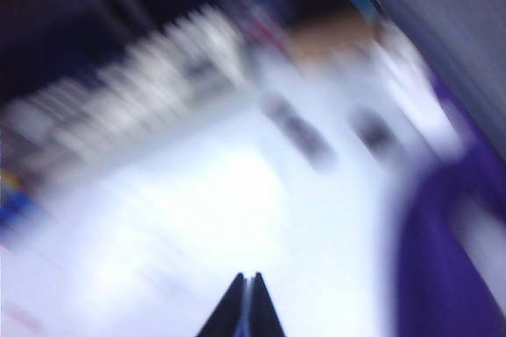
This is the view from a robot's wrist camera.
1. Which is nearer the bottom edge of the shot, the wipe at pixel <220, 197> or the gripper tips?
The gripper tips are nearer the bottom of the shot than the wipe at pixel <220, 197>.
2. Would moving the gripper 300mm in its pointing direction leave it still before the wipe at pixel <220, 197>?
no
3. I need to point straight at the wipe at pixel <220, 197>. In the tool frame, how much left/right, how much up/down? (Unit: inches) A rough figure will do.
To line the gripper up with the wipe at pixel <220, 197> in its own frame, it should move 2in to the left and 7in down.
